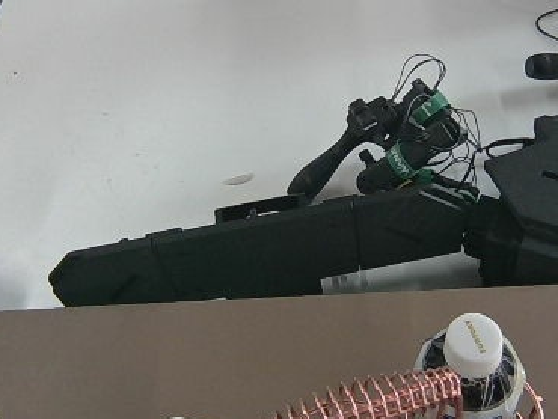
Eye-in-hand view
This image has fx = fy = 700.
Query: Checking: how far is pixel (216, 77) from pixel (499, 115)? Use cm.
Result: Looks like 38.5 cm.
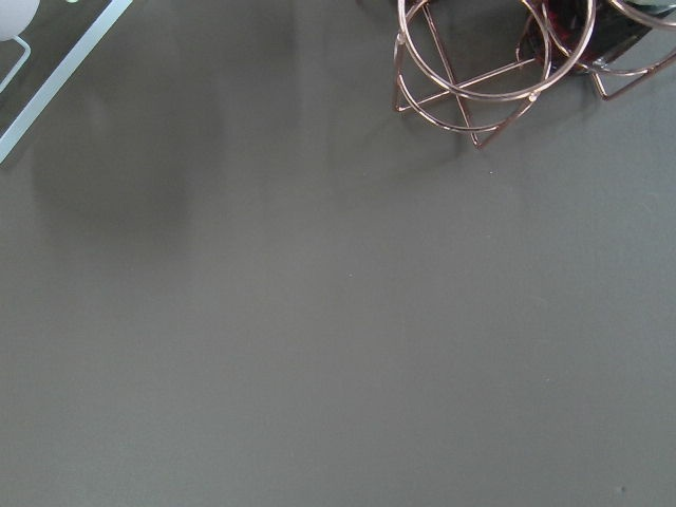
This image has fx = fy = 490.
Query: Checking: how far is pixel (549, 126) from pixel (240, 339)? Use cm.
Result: Looks like 26.2 cm.
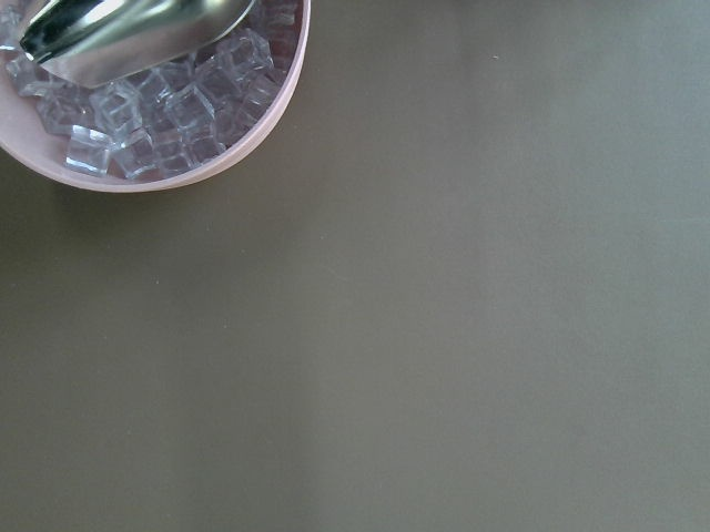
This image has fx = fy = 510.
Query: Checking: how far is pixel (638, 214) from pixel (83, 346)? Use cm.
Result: Looks like 40.0 cm.
